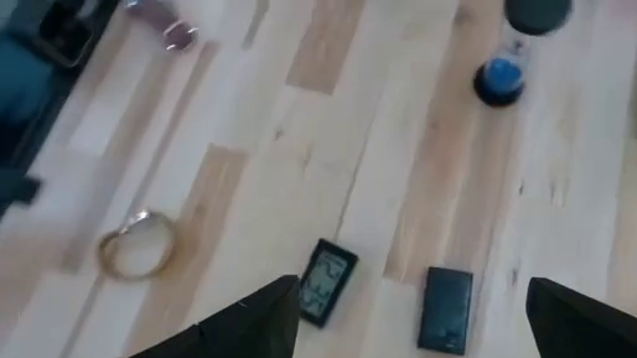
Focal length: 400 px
[request] The black block: how wide (centimeters)? Return JSON.
[reply] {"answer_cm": 3.5}
[request] I'd like to know the distance between the black block at pixel (448, 311) and the hourglass-like cylinder at pixel (507, 62). [centimeters] Return JSON.
[reply] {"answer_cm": 21.7}
[request] how long the black block is (centimeters)? Return JSON.
[reply] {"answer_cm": 6.2}
